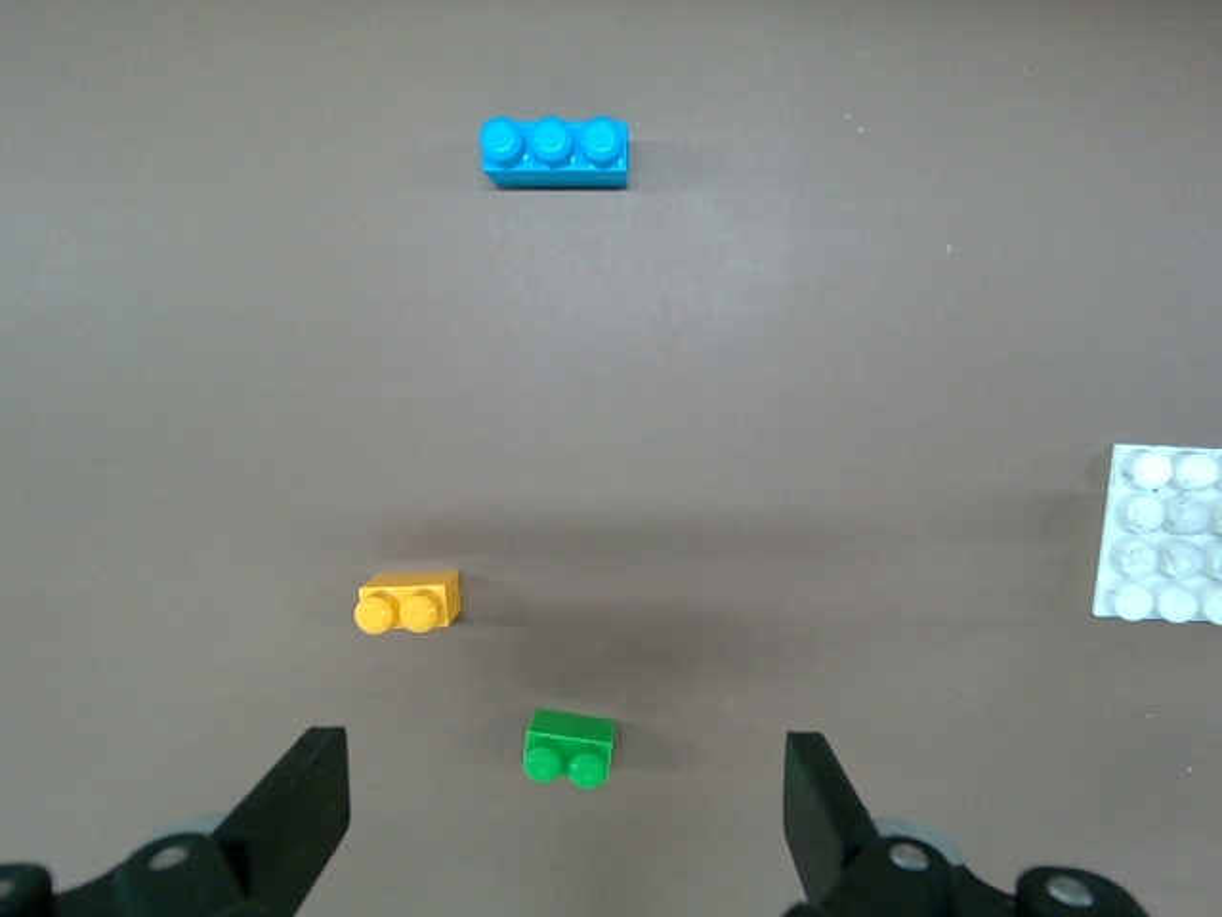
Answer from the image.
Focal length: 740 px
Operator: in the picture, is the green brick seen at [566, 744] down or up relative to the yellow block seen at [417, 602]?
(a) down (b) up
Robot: a
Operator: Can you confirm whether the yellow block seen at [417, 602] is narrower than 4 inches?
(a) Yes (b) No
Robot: a
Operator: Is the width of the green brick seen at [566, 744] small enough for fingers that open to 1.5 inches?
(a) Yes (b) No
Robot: b
